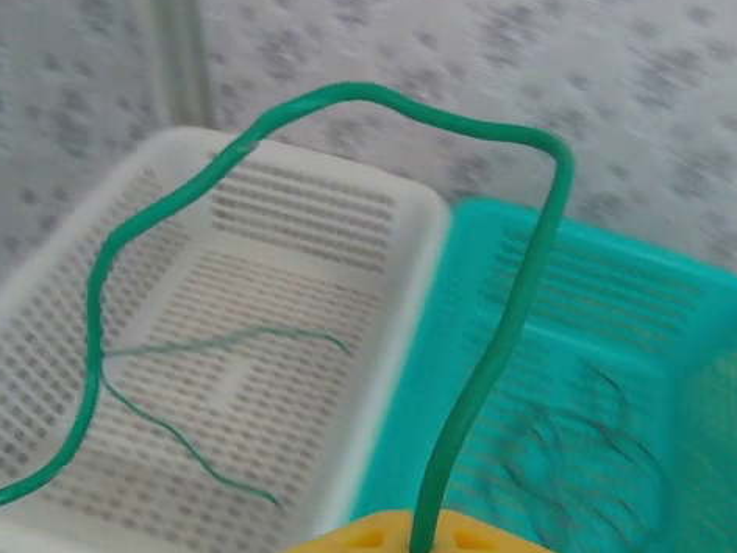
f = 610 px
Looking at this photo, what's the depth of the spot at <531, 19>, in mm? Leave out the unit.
429
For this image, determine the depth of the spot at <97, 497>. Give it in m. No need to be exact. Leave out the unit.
0.43
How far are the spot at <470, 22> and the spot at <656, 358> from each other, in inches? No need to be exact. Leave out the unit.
13
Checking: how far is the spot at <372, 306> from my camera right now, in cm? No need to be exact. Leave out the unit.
55
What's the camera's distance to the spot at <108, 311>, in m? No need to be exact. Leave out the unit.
0.50
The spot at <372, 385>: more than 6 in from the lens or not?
yep
